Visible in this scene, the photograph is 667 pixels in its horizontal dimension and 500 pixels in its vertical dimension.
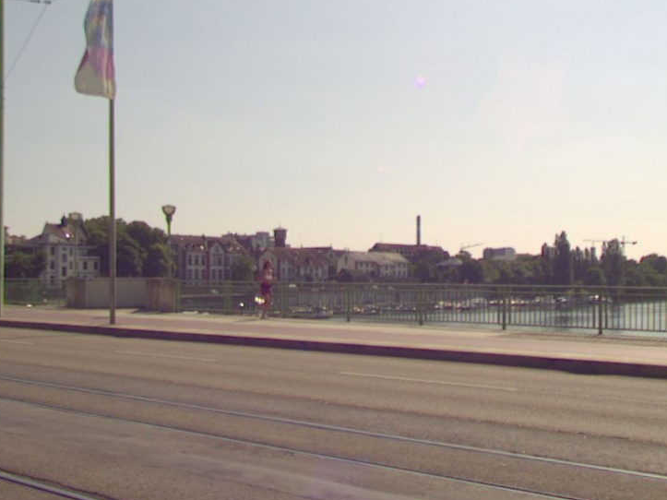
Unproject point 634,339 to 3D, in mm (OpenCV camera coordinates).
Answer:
(6309, 1844, 19350)

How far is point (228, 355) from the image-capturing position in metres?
17.9

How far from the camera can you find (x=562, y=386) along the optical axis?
42.3ft

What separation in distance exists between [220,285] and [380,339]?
32.9 ft

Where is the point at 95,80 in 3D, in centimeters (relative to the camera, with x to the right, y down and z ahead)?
(-622, -430, 2406)

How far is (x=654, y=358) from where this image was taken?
1538cm

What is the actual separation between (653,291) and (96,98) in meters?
14.5

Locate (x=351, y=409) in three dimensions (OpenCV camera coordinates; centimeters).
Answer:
(18, 157, 932)

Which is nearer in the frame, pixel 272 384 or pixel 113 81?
pixel 272 384

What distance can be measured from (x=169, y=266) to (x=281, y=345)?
11.7 meters

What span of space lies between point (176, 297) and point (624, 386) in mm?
19479

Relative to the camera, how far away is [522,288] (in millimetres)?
21751

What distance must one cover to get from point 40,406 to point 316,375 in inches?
196

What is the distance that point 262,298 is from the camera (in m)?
26.8

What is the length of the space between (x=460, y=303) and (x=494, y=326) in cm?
110

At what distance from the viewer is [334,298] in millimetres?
25699

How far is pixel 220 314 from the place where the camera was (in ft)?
93.9

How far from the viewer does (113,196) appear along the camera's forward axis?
2465 centimetres

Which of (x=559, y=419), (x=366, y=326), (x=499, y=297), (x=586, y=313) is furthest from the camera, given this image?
(x=366, y=326)

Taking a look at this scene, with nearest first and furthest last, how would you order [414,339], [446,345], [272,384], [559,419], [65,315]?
[559,419], [272,384], [446,345], [414,339], [65,315]

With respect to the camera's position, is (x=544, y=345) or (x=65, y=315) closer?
(x=544, y=345)

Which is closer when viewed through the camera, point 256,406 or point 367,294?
point 256,406

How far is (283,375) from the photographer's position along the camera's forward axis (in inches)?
544
